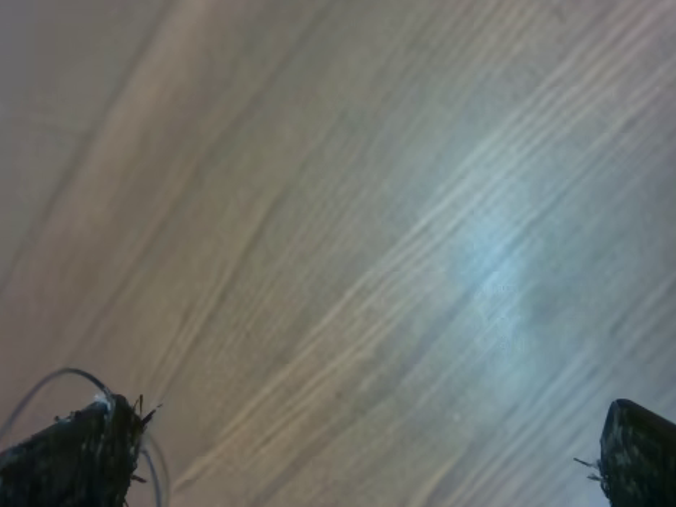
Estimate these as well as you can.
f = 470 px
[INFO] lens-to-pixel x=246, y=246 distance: 48 centimetres
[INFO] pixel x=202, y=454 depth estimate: 50 centimetres
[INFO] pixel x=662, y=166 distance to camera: 31 centimetres
